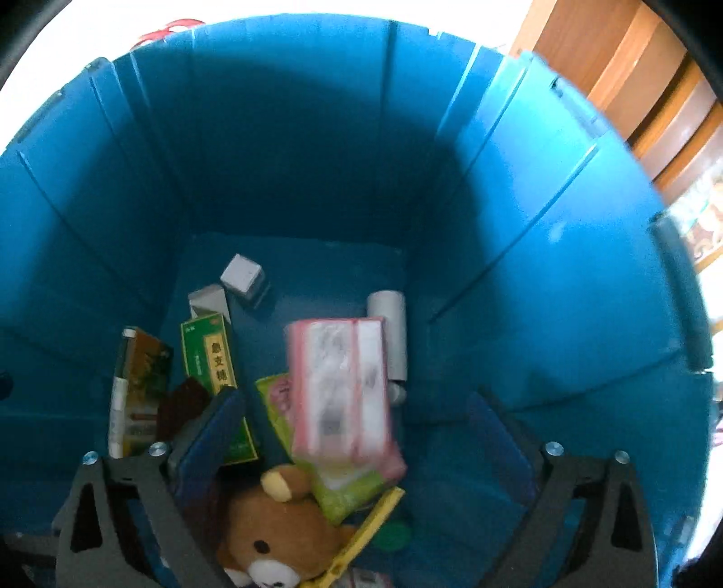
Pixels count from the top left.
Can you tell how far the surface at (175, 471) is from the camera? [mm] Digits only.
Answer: 55
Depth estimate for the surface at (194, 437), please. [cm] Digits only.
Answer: 7.0
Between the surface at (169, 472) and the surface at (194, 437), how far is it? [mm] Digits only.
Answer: 17
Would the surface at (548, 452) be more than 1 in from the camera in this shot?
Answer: yes
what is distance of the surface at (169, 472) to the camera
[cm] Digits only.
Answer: 5.4
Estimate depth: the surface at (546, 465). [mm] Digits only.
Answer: 57
